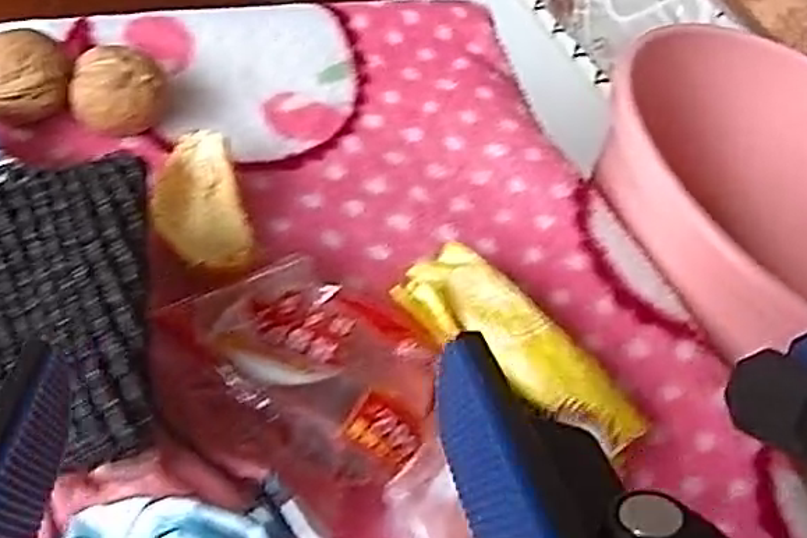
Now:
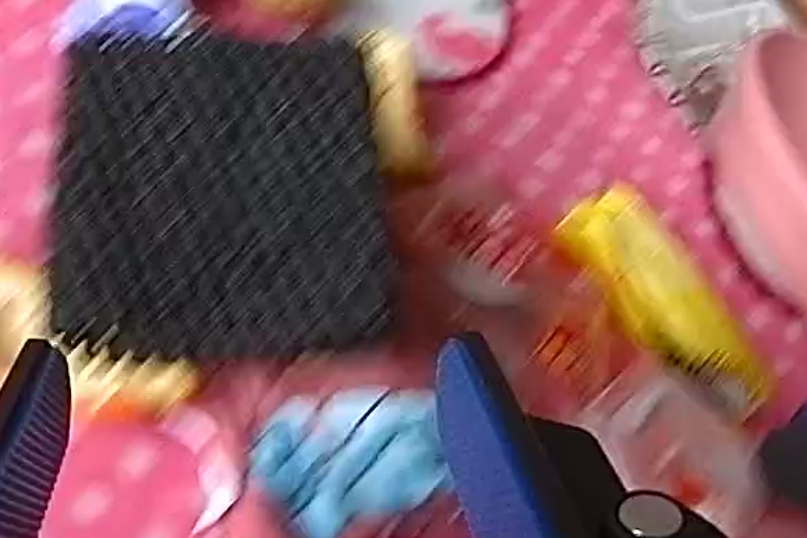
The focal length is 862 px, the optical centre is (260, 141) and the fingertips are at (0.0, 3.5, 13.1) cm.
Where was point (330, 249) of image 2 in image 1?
[102, 364]
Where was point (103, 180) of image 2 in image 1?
out of view
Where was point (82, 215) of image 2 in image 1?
out of view
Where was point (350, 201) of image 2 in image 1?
[117, 316]
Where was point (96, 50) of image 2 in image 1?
out of view
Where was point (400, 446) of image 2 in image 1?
out of view
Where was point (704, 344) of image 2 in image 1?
[554, 392]
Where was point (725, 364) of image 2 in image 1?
[578, 410]
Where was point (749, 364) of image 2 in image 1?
[606, 406]
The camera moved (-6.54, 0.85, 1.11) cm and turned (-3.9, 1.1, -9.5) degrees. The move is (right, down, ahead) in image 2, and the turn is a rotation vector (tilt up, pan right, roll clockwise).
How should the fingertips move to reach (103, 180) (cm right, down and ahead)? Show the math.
Same point in image 1: out of view, so can't triangulate
Depth ≈ 19.7 cm
Right of the camera = (x - centre x) × depth / focal length = (103 - 260) × 19.7 / 862 = -3.6 cm
Down from the camera = (y - centre y) × depth / focal length = (180 - 141) × 19.7 / 862 = 0.9 cm
Offset = (right, down, depth) - fingertips = (-3.6, 0.9, 19.7) - (0.0, 3.5, 13.1) = (-3.6, -2.6, 6.6) cm
Would the fingertips close on that exact spot? no
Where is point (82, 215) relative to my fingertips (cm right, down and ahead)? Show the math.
Same point in image 1: out of view, so can't triangulate
Depth ≈ 19.1 cm
Right of the camera = (x - centre x) × depth / focal length = (82 - 260) × 19.1 / 862 = -3.9 cm
Down from the camera = (y - centre y) × depth / focal length = (215 - 141) × 19.1 / 862 = 1.6 cm
Offset = (right, down, depth) - fingertips = (-3.9, 1.6, 19.1) - (0.0, 3.5, 13.1) = (-3.9, -1.9, 6.0) cm
Would the fingertips close on that exact spot? no
